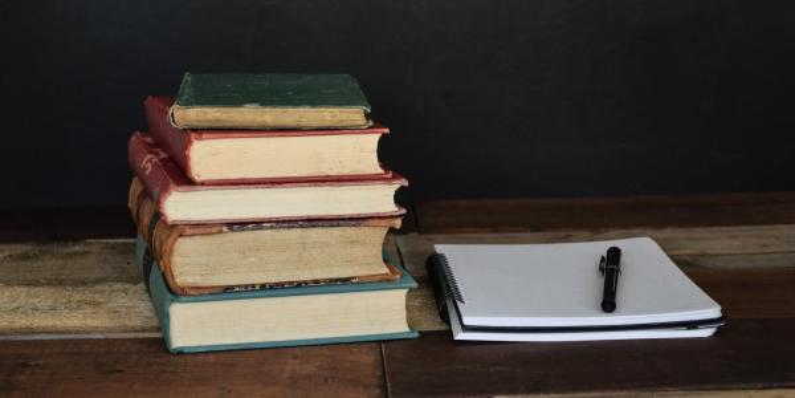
Not the length, the width: how wide is the black pen? Give it in m.
0.013 metres.
What is the true 3D distance from the red hardcover book at (259, 194) to the brown book at (261, 251)? Give it in m.
0.036 metres.
Quick one: depth of the spiral notebook? Give it in m.
0.946 metres.
Please tell me the depth of the brown book at (261, 251) as seen from the camera. Give it in m.
0.886 metres.
